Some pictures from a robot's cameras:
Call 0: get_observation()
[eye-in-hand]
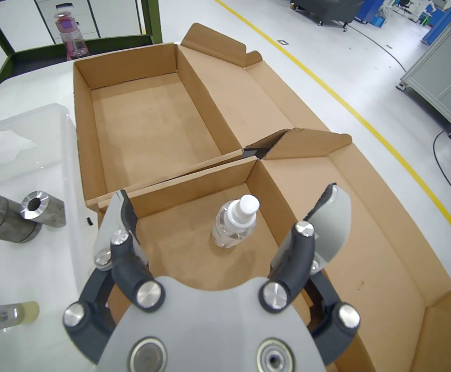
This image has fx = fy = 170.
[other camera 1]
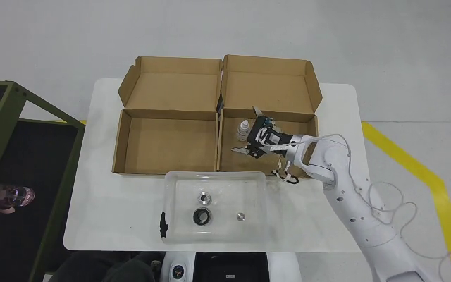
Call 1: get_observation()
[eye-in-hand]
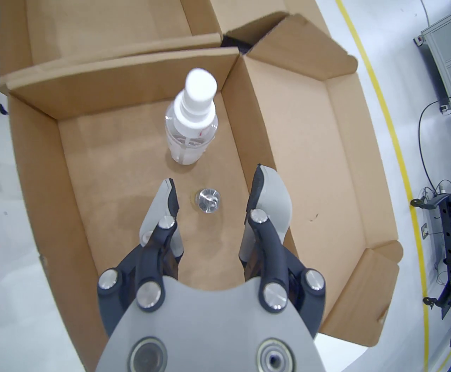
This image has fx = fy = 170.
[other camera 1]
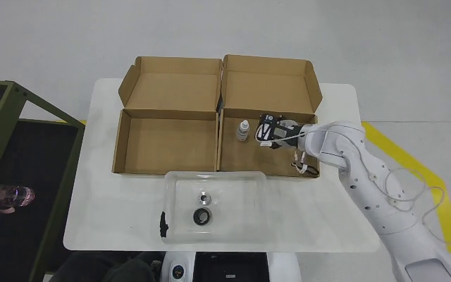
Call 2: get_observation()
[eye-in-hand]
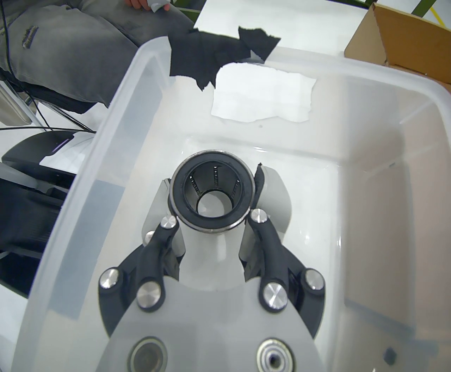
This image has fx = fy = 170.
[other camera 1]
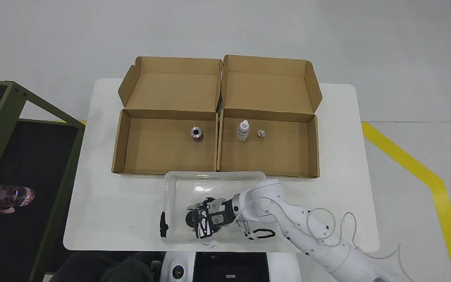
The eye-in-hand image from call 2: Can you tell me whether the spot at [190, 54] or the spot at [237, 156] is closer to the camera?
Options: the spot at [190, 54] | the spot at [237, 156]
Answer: the spot at [190, 54]
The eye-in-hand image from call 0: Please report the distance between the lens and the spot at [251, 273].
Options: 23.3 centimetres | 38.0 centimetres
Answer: 23.3 centimetres
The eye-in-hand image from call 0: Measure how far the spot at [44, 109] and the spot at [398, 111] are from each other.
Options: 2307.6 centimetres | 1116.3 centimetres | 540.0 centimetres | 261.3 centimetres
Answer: 261.3 centimetres
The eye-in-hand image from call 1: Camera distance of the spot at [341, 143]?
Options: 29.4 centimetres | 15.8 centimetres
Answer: 29.4 centimetres
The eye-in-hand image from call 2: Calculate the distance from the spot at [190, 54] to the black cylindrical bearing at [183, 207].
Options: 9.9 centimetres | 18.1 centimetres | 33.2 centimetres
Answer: 9.9 centimetres
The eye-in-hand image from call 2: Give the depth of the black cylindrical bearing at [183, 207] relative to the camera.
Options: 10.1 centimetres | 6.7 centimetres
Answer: 10.1 centimetres
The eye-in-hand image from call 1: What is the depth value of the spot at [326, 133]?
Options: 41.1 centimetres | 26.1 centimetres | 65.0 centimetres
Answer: 26.1 centimetres
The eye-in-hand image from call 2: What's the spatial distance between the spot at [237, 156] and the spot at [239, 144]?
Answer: 1.4 centimetres
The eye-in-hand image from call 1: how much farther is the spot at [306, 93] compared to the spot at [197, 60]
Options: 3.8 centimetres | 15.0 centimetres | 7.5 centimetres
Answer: 7.5 centimetres
